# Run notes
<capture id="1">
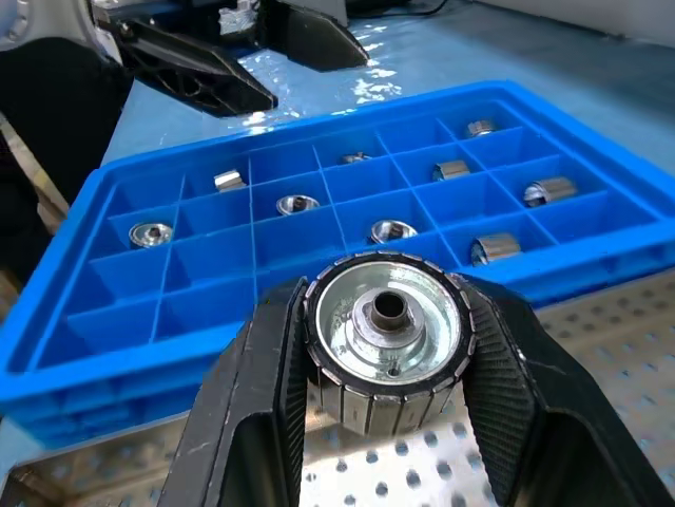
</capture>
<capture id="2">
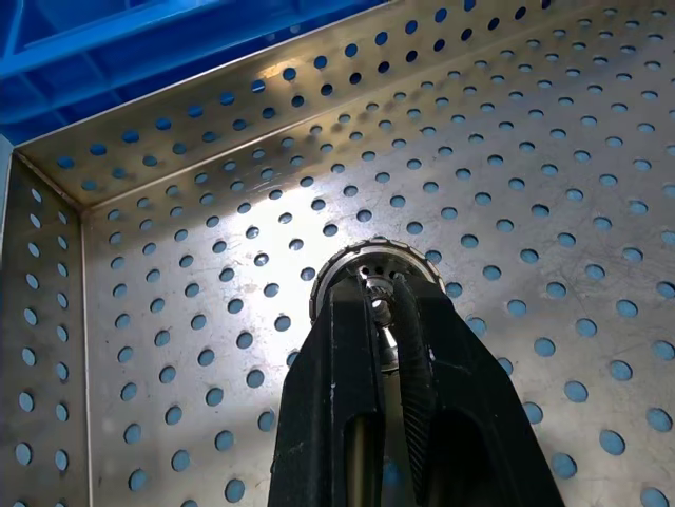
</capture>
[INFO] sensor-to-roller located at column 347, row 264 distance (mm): 126
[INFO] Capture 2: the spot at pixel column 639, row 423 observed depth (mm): 112
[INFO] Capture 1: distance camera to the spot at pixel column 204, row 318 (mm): 244
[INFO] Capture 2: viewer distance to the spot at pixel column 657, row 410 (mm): 113
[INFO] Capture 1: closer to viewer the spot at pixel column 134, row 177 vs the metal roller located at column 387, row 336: metal roller located at column 387, row 336
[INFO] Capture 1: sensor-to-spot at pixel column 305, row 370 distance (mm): 80
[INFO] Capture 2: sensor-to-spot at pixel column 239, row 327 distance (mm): 146
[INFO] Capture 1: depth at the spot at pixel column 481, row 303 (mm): 80
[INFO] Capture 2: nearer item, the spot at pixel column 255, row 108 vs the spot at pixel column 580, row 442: spot at pixel column 580, row 442
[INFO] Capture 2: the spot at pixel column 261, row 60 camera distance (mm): 174
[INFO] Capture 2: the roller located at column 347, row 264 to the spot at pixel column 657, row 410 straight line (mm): 95
